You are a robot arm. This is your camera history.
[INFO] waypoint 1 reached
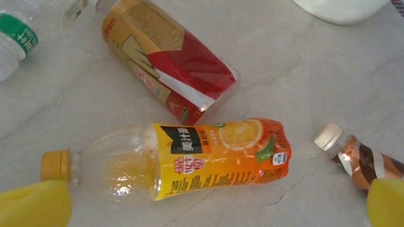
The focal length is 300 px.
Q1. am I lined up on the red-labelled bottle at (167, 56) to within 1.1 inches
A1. no

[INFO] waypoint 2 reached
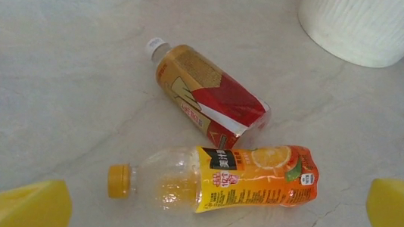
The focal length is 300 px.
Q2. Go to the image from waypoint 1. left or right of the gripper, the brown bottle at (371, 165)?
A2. right

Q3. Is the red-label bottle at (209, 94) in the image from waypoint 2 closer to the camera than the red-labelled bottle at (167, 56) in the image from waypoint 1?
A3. no

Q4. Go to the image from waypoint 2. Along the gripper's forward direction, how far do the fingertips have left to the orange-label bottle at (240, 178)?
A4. ~5.6 inches

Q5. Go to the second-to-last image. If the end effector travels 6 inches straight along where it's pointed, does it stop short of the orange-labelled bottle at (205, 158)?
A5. no

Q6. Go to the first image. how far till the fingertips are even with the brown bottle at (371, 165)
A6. ~6.9 inches

